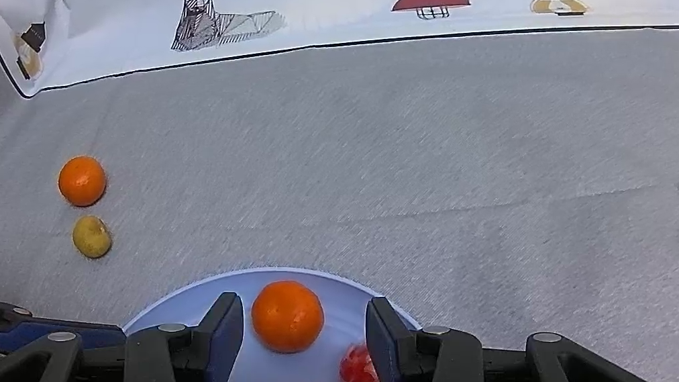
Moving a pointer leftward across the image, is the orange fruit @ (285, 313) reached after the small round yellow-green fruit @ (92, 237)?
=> no
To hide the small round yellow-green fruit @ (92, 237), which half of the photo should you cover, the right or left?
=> left
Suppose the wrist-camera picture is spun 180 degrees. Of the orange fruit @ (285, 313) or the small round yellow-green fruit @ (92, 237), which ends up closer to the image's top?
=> the orange fruit
